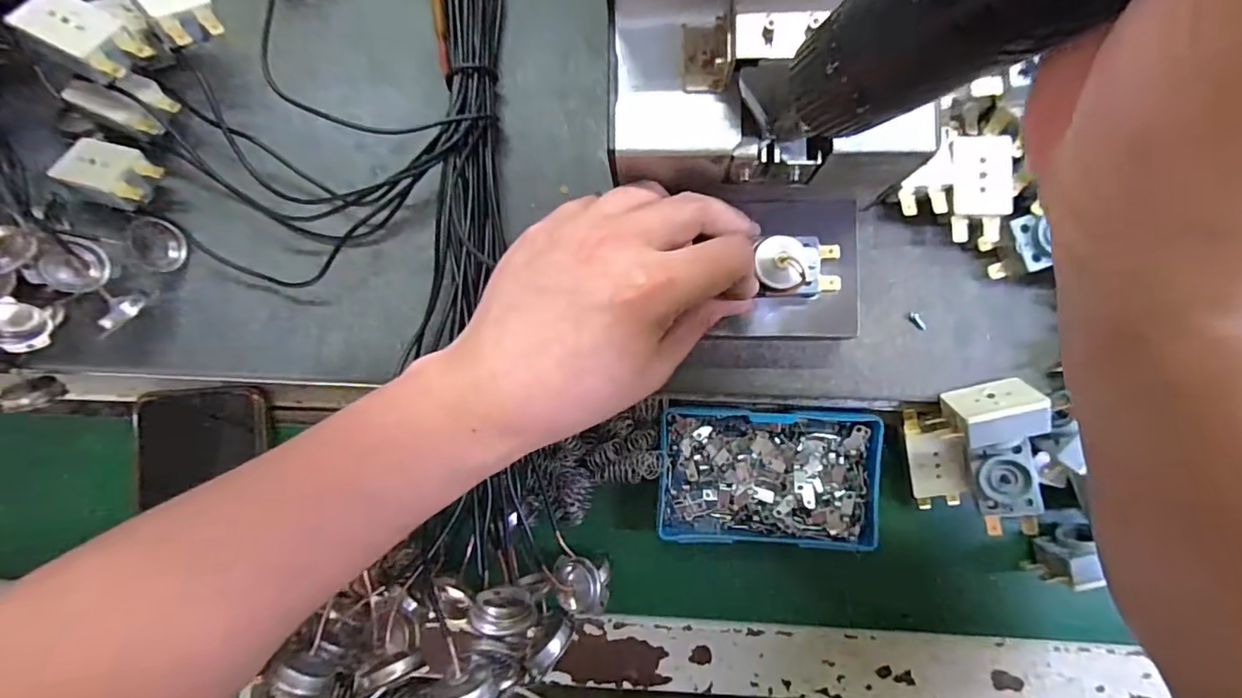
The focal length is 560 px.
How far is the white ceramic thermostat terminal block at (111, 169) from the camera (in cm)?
29.4
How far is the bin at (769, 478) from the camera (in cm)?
31.4
